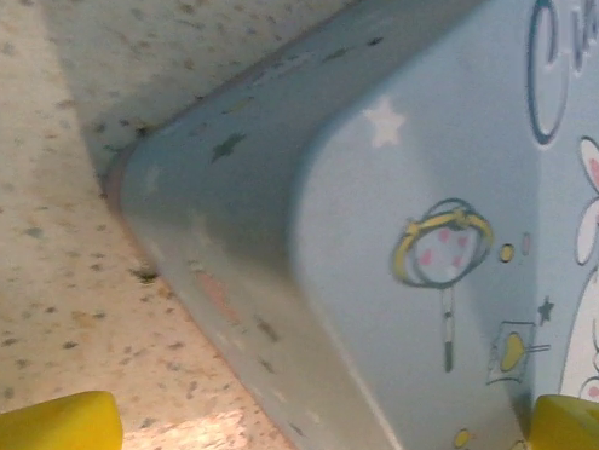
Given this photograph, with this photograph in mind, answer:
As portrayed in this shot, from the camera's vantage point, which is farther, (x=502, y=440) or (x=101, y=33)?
(x=101, y=33)

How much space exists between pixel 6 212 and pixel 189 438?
0.075m

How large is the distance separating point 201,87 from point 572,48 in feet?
0.270

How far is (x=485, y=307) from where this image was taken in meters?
0.072

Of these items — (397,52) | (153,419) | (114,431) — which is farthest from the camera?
(153,419)

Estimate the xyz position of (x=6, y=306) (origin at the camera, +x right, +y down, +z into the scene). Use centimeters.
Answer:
(-6.1, 1.7, 9.9)

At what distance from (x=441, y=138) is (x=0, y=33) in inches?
3.45

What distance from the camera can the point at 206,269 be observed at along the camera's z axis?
7.7cm

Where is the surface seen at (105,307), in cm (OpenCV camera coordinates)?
(-4.6, 2.0, 11.2)

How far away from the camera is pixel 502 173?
7.0cm

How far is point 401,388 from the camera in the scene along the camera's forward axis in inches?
2.43

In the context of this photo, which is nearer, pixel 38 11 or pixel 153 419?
pixel 38 11

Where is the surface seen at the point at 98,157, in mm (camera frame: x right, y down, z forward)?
(-45, -15, 107)

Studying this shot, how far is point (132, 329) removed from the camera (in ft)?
0.380

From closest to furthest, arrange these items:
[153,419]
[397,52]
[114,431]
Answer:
[397,52] → [114,431] → [153,419]

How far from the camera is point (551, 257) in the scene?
0.275ft

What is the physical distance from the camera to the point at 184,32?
11.7 centimetres

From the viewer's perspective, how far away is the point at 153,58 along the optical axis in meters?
0.113

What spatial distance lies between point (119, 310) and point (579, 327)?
0.341ft

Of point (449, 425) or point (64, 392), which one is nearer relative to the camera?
point (449, 425)

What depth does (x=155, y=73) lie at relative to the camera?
0.372 feet

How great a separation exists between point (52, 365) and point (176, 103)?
0.220 feet
